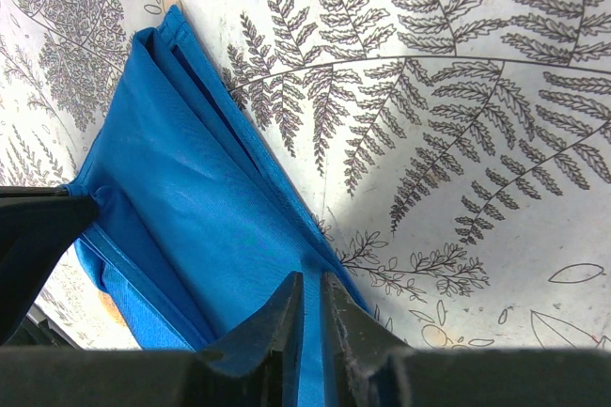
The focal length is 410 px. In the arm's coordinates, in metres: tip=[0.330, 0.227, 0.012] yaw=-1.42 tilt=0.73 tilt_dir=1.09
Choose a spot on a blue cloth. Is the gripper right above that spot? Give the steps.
Blue cloth: pixel (202, 232)
Going straight down, the gripper lands at: (316, 275)
Error right in the image: about -0.063 m
Error up in the image: about -0.001 m
Image right, in the arm's axes = (cos(yaw), sin(yaw)) = (cos(-1.42), sin(-1.42)) = (0.150, -0.989)
Image up, in the arm's axes = (-sin(yaw), cos(yaw)) = (0.989, 0.150)
Move = error right * image right + error up * image up = -0.063 * (0.150, -0.989) + (-0.001) * (0.989, 0.150) = (-0.010, 0.062) m
Goal = tip + move = (0.330, 0.227) + (-0.010, 0.062) = (0.320, 0.289) m
Distance to move = sqrt((-0.010)^2 + 0.062^2) = 0.063 m
Lined up (within 0.02 m)? 0.063 >= 0.02, so no
